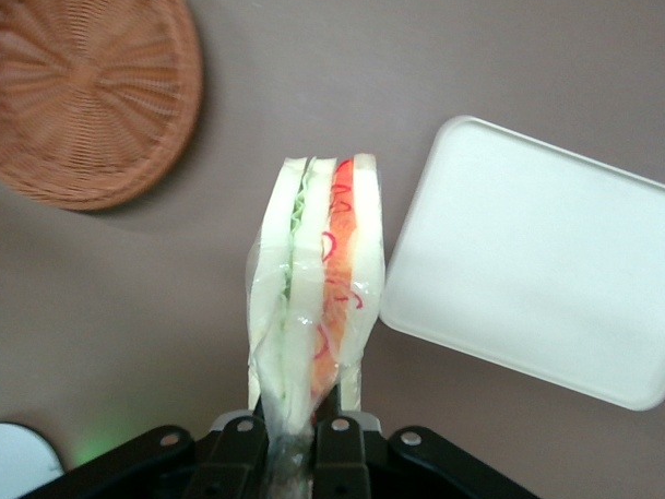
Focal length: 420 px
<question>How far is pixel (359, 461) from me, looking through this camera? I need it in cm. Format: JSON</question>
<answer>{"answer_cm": 9.7}</answer>
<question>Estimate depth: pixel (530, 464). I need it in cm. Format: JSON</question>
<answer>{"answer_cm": 55.7}</answer>
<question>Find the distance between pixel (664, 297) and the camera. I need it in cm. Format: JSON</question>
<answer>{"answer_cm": 50.6}</answer>
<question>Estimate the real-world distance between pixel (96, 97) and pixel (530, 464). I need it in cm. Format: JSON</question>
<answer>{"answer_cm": 71.3}</answer>
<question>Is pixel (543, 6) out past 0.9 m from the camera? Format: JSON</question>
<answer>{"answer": false}</answer>
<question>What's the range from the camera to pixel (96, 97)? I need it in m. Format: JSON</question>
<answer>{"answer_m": 0.493}</answer>
